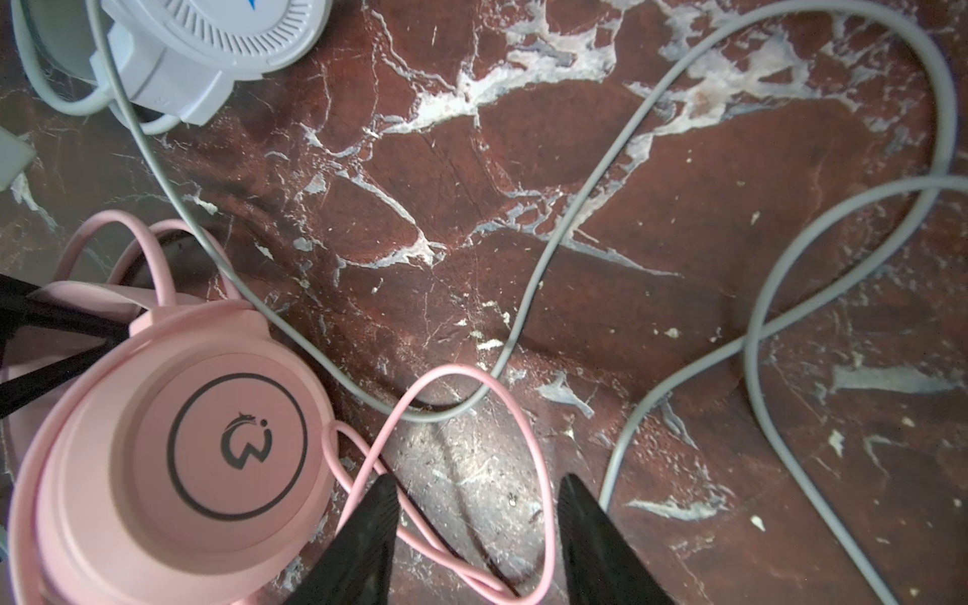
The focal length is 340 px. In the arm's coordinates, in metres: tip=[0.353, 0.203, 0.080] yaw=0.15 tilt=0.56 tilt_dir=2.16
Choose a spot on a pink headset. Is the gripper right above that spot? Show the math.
Pink headset: pixel (179, 465)
Going straight down, the gripper lands at: (509, 415)
Offset right in the image ~ -0.099 m
Offset up in the image ~ -0.001 m
Image right, in the arm's axes = (cos(yaw), sin(yaw)) = (cos(0.15), sin(0.15)) = (0.989, 0.149)
Image up, in the arm's axes = (-sin(yaw), cos(yaw)) = (-0.149, 0.989)
Move = offset right * image right + offset up * image up = -0.099 * (0.989, 0.149) + (-0.001) * (-0.149, 0.989) = (-0.098, -0.016) m
New position = tip + move = (0.353, 0.203) + (-0.098, -0.016) = (0.255, 0.187) m
Distance to move = sqrt((-0.098)**2 + (-0.016)**2) = 0.099 m
Lined up (within 0.02 m)? 0.099 >= 0.02, so no
